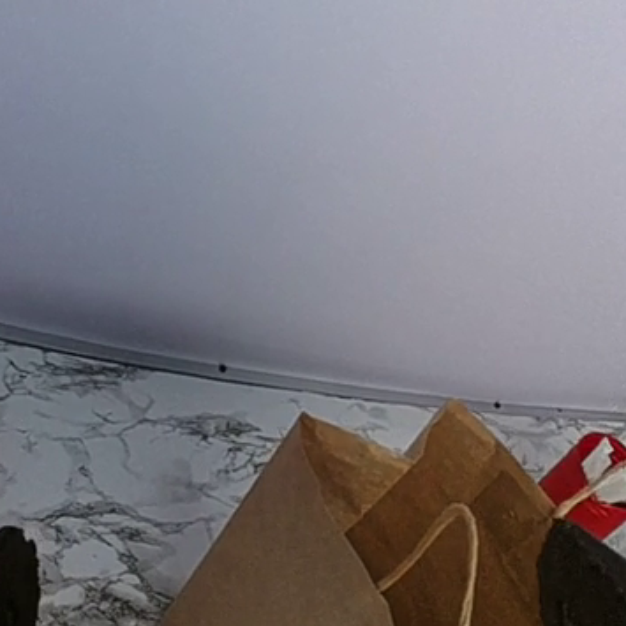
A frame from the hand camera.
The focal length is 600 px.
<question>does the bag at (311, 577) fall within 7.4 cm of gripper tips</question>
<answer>no</answer>
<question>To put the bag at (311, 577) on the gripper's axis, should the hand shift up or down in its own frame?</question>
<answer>down</answer>
